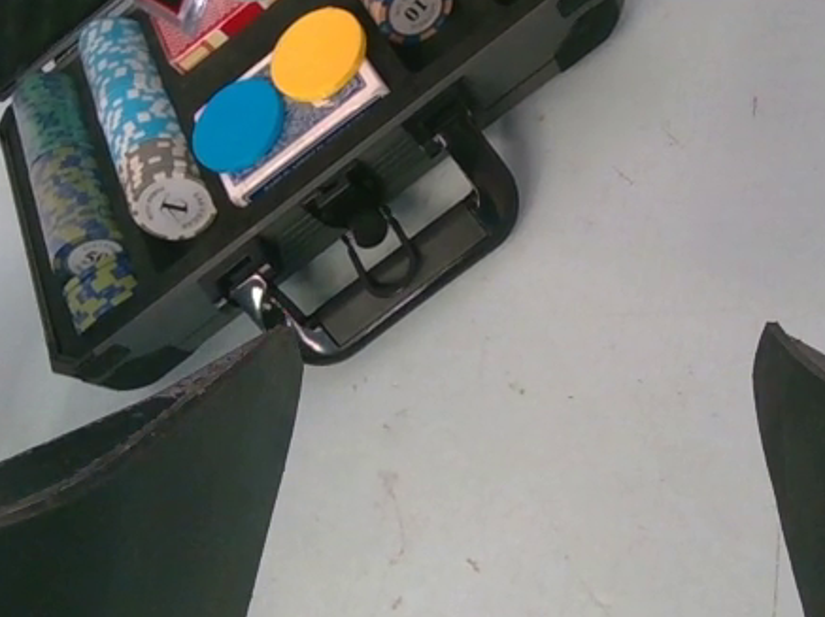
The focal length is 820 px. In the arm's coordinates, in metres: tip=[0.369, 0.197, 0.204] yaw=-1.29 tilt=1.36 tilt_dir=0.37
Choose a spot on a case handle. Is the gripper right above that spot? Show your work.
Case handle: pixel (433, 257)
Where the gripper would land: (716, 506)
Error right in the image ≈ -0.115 m
Error up in the image ≈ 0.114 m
Image right, in the arm's axes = (cos(yaw), sin(yaw)) = (cos(-1.29), sin(-1.29)) = (0.277, -0.961)
Image up, in the arm's axes = (-sin(yaw), cos(yaw)) = (0.961, 0.277)
Move = error right × image right + error up × image up = -0.115 × (0.277, -0.961) + 0.114 × (0.961, 0.277) = (0.078, 0.142) m
New position = tip + move = (0.369, 0.197) + (0.078, 0.142) = (0.447, 0.339) m
Length of the move = √(0.078² + 0.142²) = 0.162 m
Lined up (within 0.02 m)? 0.162 ≥ 0.02, so no
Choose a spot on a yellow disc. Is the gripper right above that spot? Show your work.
Yellow disc: pixel (321, 46)
Where the gripper would land: (716, 506)
Error right in the image ≈ -0.154 m
Error up in the image ≈ 0.212 m
Image right, in the arm's axes = (cos(yaw), sin(yaw)) = (cos(-1.29), sin(-1.29)) = (0.277, -0.961)
Image up, in the arm's axes = (-sin(yaw), cos(yaw)) = (0.961, 0.277)
Move = error right × image right + error up × image up = -0.154 × (0.277, -0.961) + 0.212 × (0.961, 0.277) = (0.161, 0.207) m
New position = tip + move = (0.369, 0.197) + (0.161, 0.207) = (0.530, 0.404) m
Length of the move = √(0.161² + 0.207²) = 0.262 m
Lined up (within 0.02 m)? 0.262 ≥ 0.02, so no
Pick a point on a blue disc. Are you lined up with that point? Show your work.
Blue disc: pixel (244, 116)
Where the gripper would land: (716, 506)
Error right in the image ≈ -0.196 m
Error up in the image ≈ 0.183 m
Image right, in the arm's axes = (cos(yaw), sin(yaw)) = (cos(-1.29), sin(-1.29)) = (0.277, -0.961)
Image up, in the arm's axes = (-sin(yaw), cos(yaw)) = (0.961, 0.277)
Move = error right × image right + error up × image up = -0.196 × (0.277, -0.961) + 0.183 × (0.961, 0.277) = (0.122, 0.239) m
New position = tip + move = (0.369, 0.197) + (0.122, 0.239) = (0.491, 0.436) m
Length of the move = √(0.122² + 0.239²) = 0.268 m
Lined up (within 0.02 m)? 0.268 ≥ 0.02, so no
